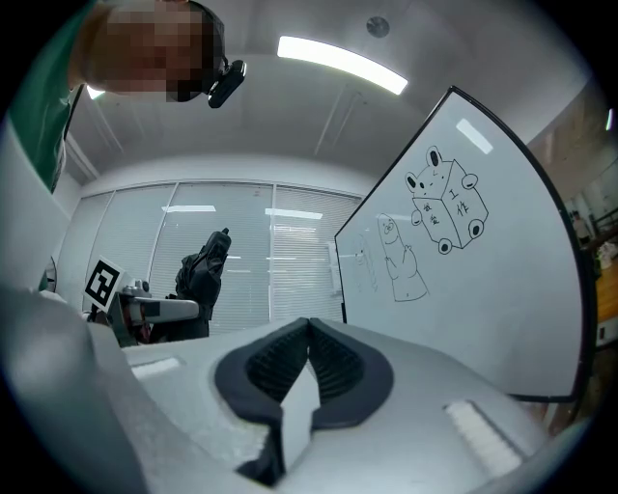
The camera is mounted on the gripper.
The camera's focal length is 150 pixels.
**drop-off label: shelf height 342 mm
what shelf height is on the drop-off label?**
342 mm

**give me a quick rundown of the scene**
Fisheye view of a white-walled room with bright ceiling lights and windows with blinds at the back. A whiteboard with cartoon drawings stands on the right, and a person in green leans in at the top left. A dark gripper is at the bottom centre, with some equipment and a black shape behind it on the left.

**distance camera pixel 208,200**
1.25 m

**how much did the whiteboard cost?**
can't tell from the photo

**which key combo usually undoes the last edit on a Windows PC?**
Ctrl+Z

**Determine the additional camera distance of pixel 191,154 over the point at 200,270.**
1.25 m

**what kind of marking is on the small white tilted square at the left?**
black and white fiducial-style square code

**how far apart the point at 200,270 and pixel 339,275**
1.23 m

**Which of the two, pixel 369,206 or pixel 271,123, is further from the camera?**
pixel 271,123

